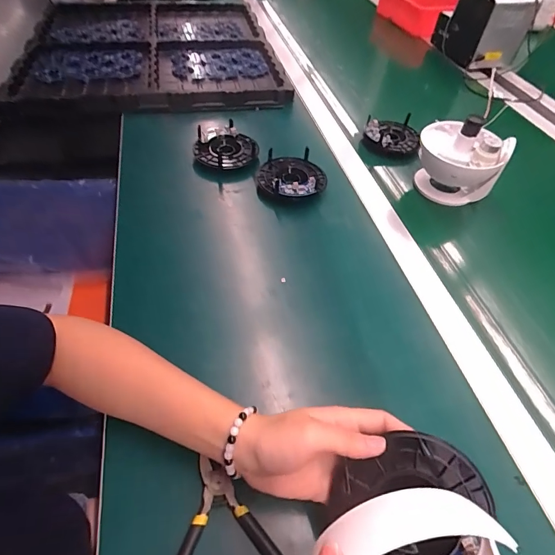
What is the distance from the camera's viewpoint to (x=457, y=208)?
59.7 centimetres

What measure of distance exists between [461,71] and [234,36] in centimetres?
56.8

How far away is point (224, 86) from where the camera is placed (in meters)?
0.758

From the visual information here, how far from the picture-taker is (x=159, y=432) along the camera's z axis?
0.300 meters

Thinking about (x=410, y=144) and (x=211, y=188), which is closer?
(x=211, y=188)

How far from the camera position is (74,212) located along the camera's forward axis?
809 mm

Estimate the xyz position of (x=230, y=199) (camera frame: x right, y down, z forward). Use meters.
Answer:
(-0.067, -0.113, 0.528)

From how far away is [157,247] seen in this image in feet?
1.510

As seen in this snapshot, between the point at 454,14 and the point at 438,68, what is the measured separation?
14.1 cm

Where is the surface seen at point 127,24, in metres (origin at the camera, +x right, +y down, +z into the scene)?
(-0.385, -0.653, 0.919)

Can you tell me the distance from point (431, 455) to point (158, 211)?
42.7 cm

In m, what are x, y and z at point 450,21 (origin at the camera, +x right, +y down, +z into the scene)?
(0.447, -0.663, 0.941)

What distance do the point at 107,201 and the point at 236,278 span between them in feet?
1.623

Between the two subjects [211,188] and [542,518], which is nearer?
[542,518]

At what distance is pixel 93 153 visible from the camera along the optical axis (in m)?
1.175

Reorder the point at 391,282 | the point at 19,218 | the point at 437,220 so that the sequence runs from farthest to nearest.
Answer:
the point at 19,218 → the point at 437,220 → the point at 391,282

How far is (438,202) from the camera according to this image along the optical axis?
588 millimetres

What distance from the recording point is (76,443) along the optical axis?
746mm

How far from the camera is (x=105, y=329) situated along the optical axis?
326mm

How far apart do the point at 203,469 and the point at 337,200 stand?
1.224 feet

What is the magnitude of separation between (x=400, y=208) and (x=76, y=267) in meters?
0.773

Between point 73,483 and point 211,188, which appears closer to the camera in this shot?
point 211,188

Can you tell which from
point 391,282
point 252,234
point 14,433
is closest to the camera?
point 391,282
